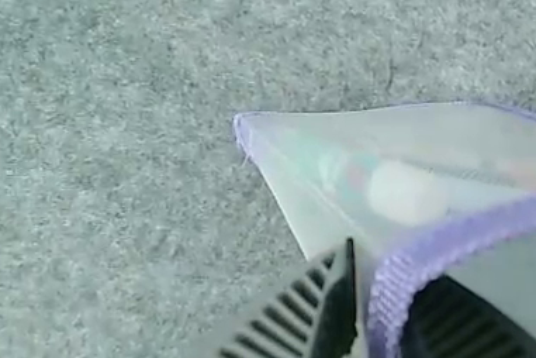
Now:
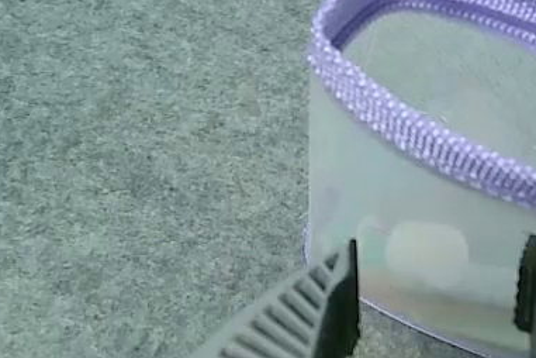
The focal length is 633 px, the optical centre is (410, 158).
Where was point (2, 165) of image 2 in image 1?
[19, 45]
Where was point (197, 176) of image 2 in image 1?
[218, 72]
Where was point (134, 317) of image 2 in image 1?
[153, 218]
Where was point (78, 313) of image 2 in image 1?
[100, 209]
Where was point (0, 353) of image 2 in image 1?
[29, 242]
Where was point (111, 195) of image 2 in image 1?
[131, 86]
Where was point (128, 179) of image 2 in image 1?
[148, 70]
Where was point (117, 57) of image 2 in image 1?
out of view
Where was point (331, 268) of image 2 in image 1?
on the gripper
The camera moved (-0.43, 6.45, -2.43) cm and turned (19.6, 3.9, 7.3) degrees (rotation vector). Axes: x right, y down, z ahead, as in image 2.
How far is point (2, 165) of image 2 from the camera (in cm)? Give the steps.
Match in image 1: (19, 45)
Lens distortion: small
Corrected for the turn = (19, 45) rotated by (-19.6, -3.9, -7.3) degrees = (-46, 320)
Shift in y = 320 - 165 = 155 px
Pixels from centre = 320 - 158 = 162 px
Depth = (focal length * move down - pixels from centre * move ahead) / shift = (633 * 6.45 - 162 * (-2.43)) / 155 = (4082.85 - (-393.66)) / 155 = 4476.51 / 155 = 28.9 cm
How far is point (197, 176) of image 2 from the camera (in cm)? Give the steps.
Match in image 1: (218, 72)
Lens distortion: small
Corrected for the turn = (218, 72) rotated by (-19.6, -3.9, -7.3) degrees = (170, 320)
Shift in y = 320 - 176 = 144 px
Pixels from centre = 320 - 158 = 162 px
Depth = (focal length * move down - pixels from centre * move ahead) / shift = (633 * 6.45 - 162 * (-2.43)) / 144 = (4082.85 - (-393.66)) / 144 = 4476.51 / 144 = 31.1 cm
